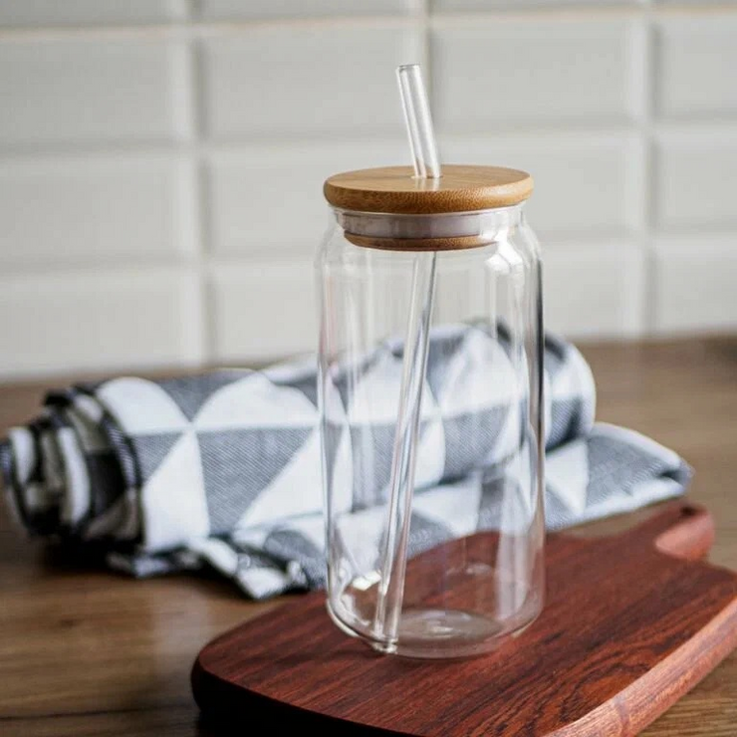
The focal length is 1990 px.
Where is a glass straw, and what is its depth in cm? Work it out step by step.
Location: (409, 374)
Edges: (393, 649), (417, 68)
Size in the image = √((417 - 393)² + (649 - 68)²) = 581 px
Real size ≈ 19.2 cm
Depth = focal length × real size / size in the image = 1990 × 19.2 / 581 = 65.8 cm
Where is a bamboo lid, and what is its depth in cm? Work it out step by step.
Location: (428, 190)
Edges: (325, 192), (532, 186)
Size in the image = √((532 - 325)² + (192 - 186)²) = 207 px
Real size ≈ 6.4 cm
Depth = focal length × real size / size in the image = 1990 × 6.4 / 207 = 61.5 cm
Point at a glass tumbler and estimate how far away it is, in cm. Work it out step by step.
Location: (460, 408)
Edges: (428, 181), (436, 655)
Size in the image = √((436 - 428)² + (655 - 181)²) = 474 px
Real size ≈ 16.2 cm
Depth = focal length × real size / size in the image = 1990 × 16.2 / 474 = 68.0 cm
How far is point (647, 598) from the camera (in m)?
0.700
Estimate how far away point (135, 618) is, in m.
0.729
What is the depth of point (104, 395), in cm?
77.5
